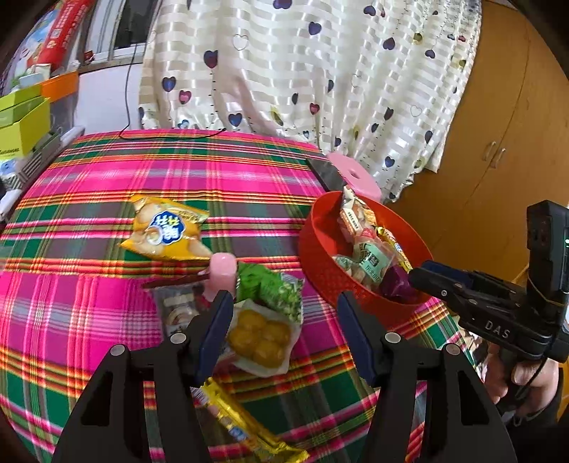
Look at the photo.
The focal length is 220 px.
**Distance of the spot at pixel (x=203, y=301) from the lens? No need to be exact.**
about 19 centimetres

**Which of the spot at pixel (x=372, y=136) and the spot at pixel (x=434, y=353) is at the front, depth-wise?**
the spot at pixel (x=434, y=353)

**How much distance separates the camera from the spot at pixel (x=397, y=120)? No need to be exact.**
about 74 centimetres

**depth check: the spot at pixel (x=218, y=150) beyond the spot at pixel (x=411, y=82)? Reply YES or NO.**
NO

**What's the distance to the spot at pixel (x=233, y=115) from the camera position? No need to be exact.**
about 59 centimetres

